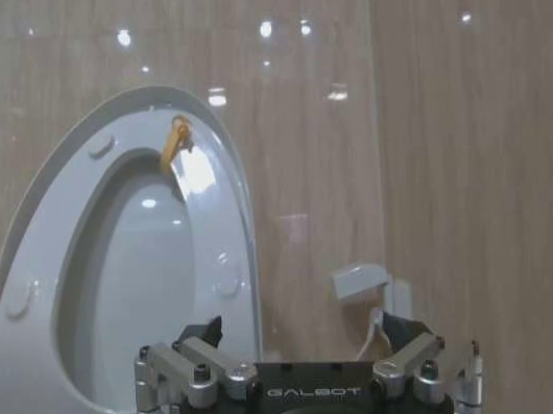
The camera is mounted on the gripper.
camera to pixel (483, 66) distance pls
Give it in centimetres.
About 47.5 centimetres.

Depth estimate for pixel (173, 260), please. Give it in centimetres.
About 51.9 centimetres.

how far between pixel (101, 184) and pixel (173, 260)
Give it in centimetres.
About 14.6 centimetres.

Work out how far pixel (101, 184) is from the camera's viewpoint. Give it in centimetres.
About 53.9 centimetres.

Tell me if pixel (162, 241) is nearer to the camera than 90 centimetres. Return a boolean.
True

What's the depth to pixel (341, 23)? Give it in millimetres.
About 858 millimetres.

